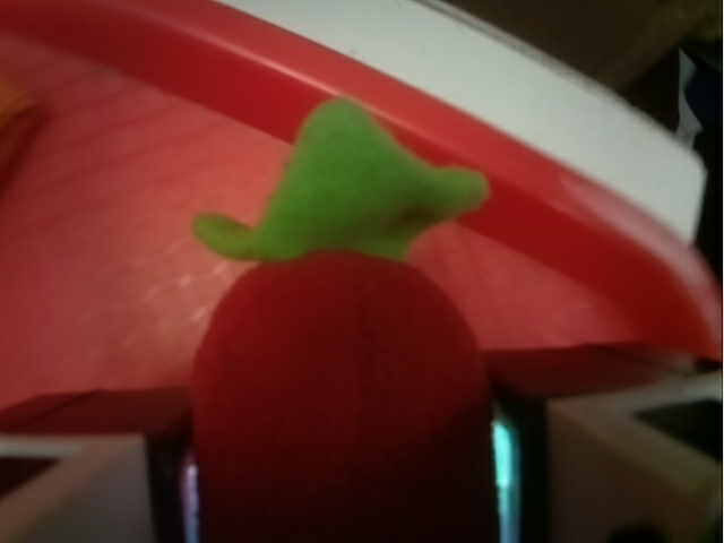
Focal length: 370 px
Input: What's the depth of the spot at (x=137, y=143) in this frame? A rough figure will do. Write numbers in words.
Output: Eight centimetres
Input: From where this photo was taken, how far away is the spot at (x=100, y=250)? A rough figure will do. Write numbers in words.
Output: Eight centimetres
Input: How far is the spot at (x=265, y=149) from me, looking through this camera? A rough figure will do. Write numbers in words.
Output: Nine centimetres
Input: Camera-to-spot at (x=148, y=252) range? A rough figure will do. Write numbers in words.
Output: Eight centimetres
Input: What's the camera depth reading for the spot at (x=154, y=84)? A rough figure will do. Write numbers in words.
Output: Eight centimetres
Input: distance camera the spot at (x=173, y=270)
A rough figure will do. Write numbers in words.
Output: Eight centimetres
